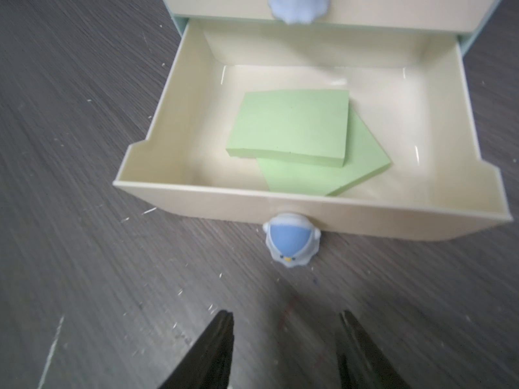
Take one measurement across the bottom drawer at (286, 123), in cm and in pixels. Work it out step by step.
True span ≈ 16.9 cm
Edge pixels: (155, 113), (477, 140)
Span in the image = √((477 − 155)² + (140 − 113)²) = 323 px
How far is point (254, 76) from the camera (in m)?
0.180
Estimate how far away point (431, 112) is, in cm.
14.3
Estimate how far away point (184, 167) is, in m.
0.151
